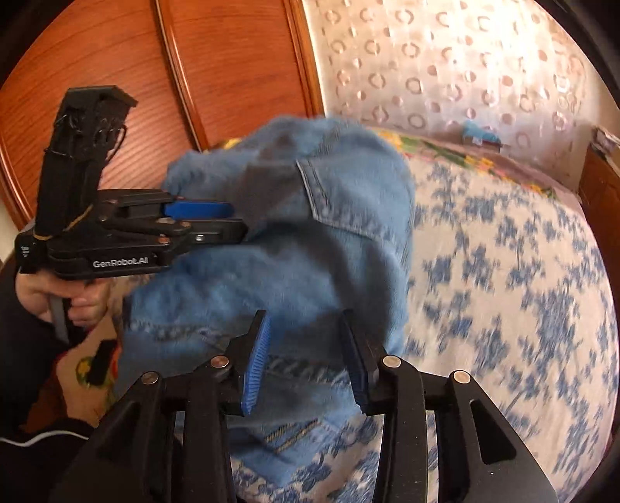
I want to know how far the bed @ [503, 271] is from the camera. 16.8 centimeters.
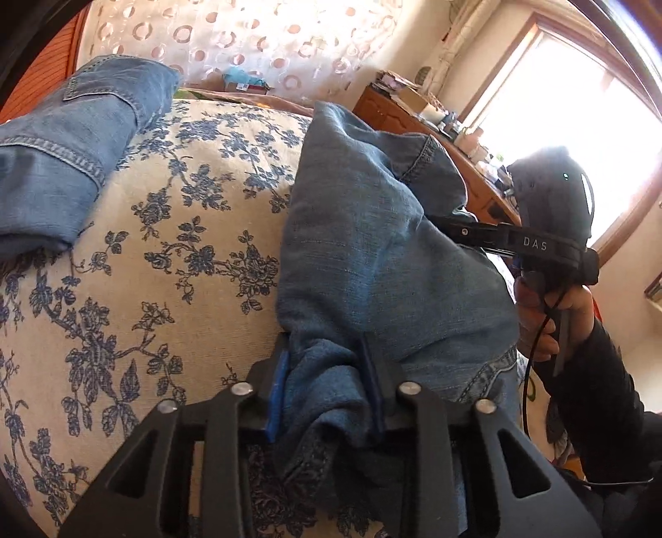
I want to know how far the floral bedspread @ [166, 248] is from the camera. 13.3 centimeters.
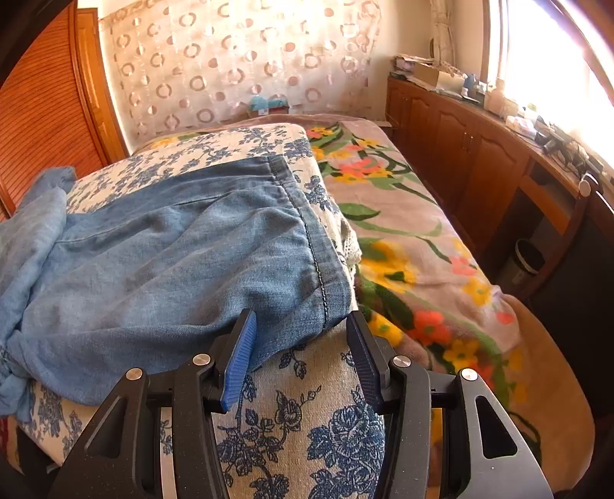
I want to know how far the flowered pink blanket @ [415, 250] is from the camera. 49.3 centimeters.
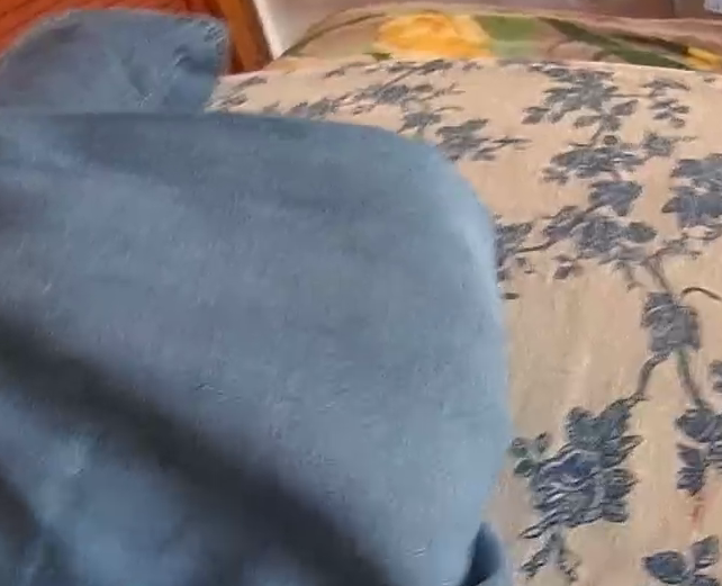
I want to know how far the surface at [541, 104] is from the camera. 29.4 centimeters.
